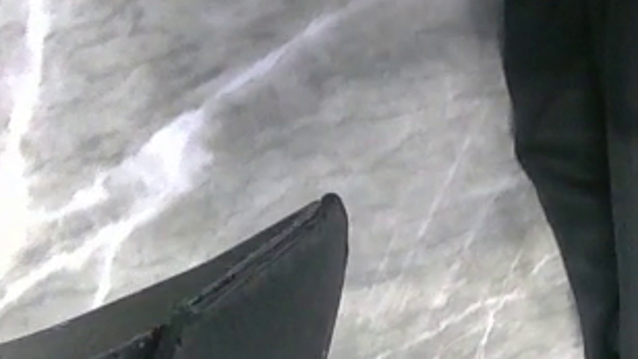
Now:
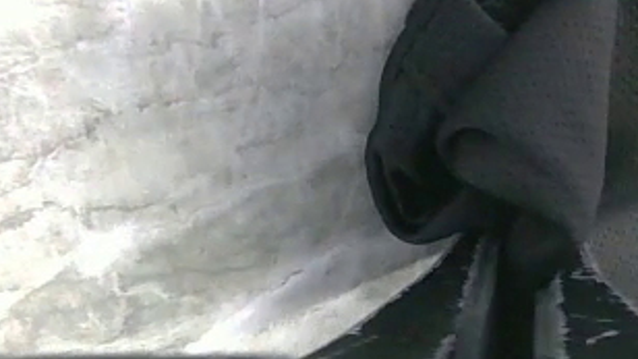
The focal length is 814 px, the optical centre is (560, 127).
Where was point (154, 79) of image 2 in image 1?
out of view
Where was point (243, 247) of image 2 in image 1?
out of view
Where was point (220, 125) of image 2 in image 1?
out of view
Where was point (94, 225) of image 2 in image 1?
out of view
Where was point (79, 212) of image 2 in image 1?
out of view
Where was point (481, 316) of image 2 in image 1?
on the gripper
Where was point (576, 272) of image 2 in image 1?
on the gripper
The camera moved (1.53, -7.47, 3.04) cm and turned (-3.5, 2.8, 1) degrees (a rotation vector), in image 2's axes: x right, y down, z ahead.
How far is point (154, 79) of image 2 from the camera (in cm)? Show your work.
Same point in image 1: out of view, so can't triangulate
Depth by eye ≈ 10.4 cm
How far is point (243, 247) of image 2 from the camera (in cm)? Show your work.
Same point in image 1: out of view, so can't triangulate
Depth by eye ≈ 12.6 cm
